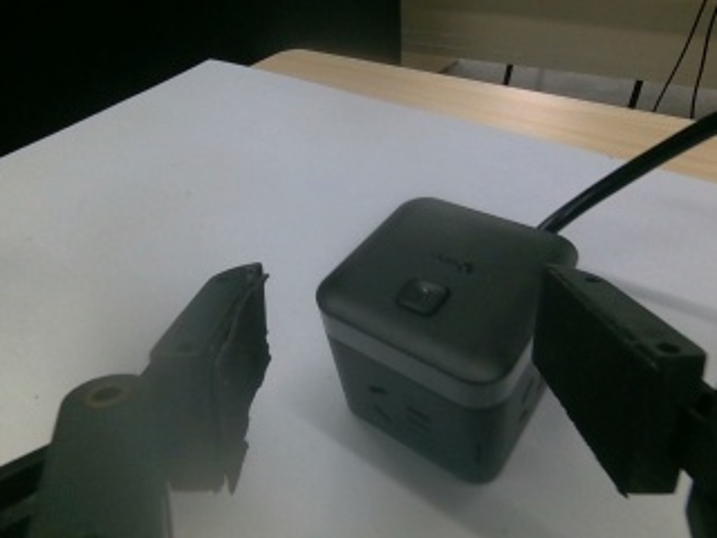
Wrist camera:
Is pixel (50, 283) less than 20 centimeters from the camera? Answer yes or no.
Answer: no
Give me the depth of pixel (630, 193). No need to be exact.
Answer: roughly 24 centimeters
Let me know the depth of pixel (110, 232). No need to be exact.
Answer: roughly 28 centimeters
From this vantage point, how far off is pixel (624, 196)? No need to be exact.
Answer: roughly 24 centimeters
